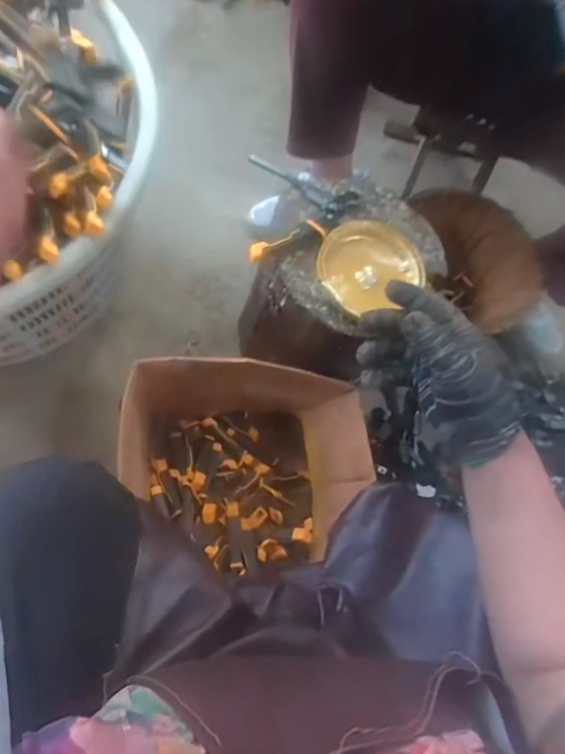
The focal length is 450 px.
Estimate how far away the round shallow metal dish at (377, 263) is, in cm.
53.9
